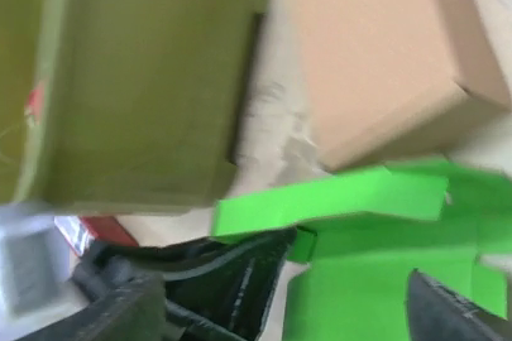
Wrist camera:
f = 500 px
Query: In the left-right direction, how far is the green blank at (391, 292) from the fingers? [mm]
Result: Maybe 63 mm to the right.
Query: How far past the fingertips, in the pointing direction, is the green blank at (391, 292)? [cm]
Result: 7.4 cm along the approach axis.
